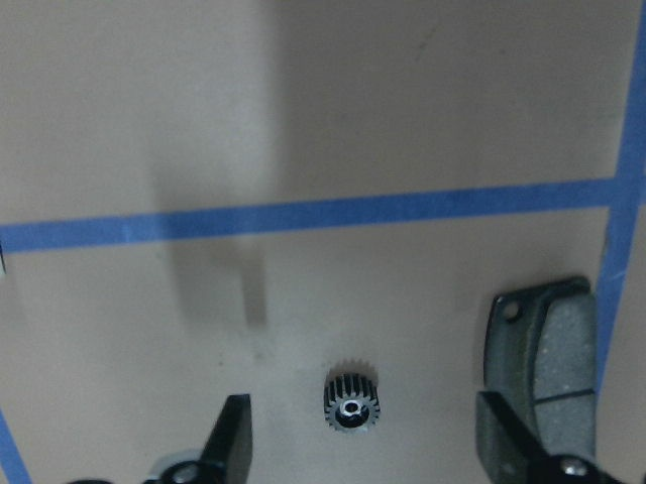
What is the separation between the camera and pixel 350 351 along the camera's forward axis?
0.181m

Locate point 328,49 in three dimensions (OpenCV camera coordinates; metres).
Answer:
(0.001, -0.058, 0.140)

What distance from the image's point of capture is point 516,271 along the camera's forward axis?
17.0 centimetres

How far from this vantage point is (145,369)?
0.181m

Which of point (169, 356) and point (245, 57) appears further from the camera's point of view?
point (169, 356)

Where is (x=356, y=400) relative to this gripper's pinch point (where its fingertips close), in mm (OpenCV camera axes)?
(0, 3, 20)

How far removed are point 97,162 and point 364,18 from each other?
9.5cm

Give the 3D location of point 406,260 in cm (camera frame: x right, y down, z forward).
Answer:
(2.9, 0.6, 16.7)

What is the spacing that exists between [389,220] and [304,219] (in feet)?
0.096

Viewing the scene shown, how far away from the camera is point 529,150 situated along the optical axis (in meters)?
0.154

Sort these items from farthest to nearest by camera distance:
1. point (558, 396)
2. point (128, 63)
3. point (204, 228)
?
point (558, 396) > point (204, 228) > point (128, 63)

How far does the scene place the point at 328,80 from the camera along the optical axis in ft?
0.469

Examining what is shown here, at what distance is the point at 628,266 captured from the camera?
17.1cm

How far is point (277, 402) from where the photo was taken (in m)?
0.189

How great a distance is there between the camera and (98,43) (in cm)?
13.7

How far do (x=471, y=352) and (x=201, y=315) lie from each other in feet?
0.344

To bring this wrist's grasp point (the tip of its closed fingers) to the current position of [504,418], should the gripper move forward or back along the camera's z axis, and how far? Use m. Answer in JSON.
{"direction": "back", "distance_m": 0.029}

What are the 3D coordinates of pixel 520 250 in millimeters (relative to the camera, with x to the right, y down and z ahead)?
(70, 2, 167)

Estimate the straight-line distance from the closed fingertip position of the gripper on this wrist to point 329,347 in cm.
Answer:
2.9

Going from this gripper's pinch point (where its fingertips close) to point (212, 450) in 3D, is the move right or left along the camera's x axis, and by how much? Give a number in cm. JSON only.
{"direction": "left", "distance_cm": 4.1}

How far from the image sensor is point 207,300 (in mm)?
171

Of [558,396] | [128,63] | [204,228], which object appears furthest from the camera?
[558,396]

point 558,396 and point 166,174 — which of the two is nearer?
point 166,174

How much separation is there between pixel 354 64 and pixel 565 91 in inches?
2.64

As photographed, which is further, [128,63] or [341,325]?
[341,325]

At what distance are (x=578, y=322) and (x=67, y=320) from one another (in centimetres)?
18.6

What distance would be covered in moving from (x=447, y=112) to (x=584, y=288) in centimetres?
8.2
